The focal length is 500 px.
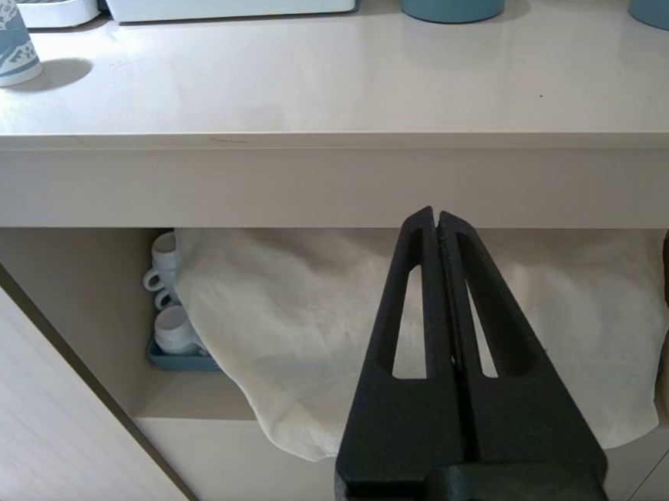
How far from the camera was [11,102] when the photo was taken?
48.3 cm

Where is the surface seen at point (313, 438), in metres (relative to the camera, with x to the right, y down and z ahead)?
(-0.030, 0.277, 0.750)

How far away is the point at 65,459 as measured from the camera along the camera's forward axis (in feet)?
2.921

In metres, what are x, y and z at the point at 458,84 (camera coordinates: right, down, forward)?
(0.109, -0.146, 0.429)

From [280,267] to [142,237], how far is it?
0.238 m

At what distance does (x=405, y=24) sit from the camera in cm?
54.1

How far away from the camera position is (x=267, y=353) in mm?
750

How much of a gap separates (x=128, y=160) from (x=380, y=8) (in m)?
0.334

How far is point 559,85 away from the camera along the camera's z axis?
1.345 feet

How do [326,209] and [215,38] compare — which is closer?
[326,209]

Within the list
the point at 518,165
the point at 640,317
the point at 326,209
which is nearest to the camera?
the point at 518,165

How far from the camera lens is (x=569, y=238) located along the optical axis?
0.648m

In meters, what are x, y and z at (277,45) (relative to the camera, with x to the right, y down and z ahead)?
(-0.058, -0.213, 0.527)

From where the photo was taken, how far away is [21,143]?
443 millimetres

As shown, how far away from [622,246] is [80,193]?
2.110 ft

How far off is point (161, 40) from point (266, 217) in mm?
252

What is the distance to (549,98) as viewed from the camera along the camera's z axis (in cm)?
39.7

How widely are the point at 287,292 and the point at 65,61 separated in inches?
14.68

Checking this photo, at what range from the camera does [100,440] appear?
2.703ft

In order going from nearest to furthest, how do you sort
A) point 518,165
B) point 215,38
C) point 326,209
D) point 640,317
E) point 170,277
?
point 518,165 < point 326,209 < point 215,38 < point 640,317 < point 170,277

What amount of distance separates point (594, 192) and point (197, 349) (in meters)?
0.629

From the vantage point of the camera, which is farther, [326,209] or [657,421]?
[657,421]

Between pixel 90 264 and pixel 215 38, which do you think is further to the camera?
pixel 90 264
